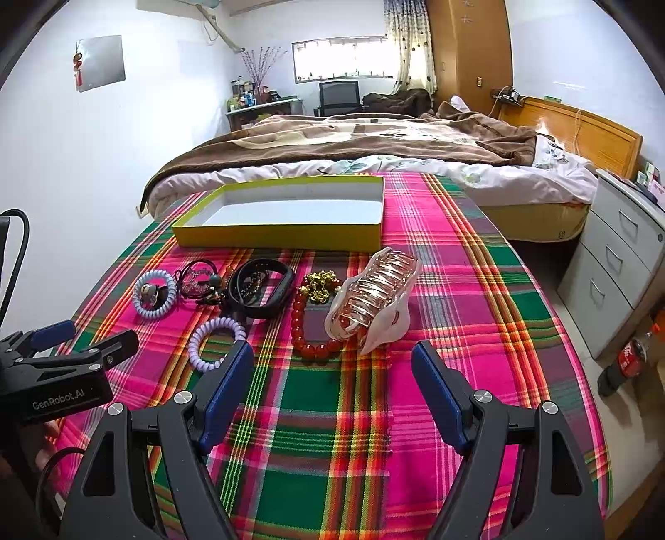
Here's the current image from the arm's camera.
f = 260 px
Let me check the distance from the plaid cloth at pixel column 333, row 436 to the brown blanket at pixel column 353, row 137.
111.6 centimetres

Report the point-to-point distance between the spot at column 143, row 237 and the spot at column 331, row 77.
284.8 centimetres

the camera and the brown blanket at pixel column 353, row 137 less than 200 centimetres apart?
yep

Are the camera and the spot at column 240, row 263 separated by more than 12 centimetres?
yep

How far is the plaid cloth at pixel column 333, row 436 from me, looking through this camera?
13.0 centimetres

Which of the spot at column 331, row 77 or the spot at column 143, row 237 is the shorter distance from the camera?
the spot at column 143, row 237

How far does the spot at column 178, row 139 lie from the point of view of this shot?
152.4 centimetres

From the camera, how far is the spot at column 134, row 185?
118.8 centimetres

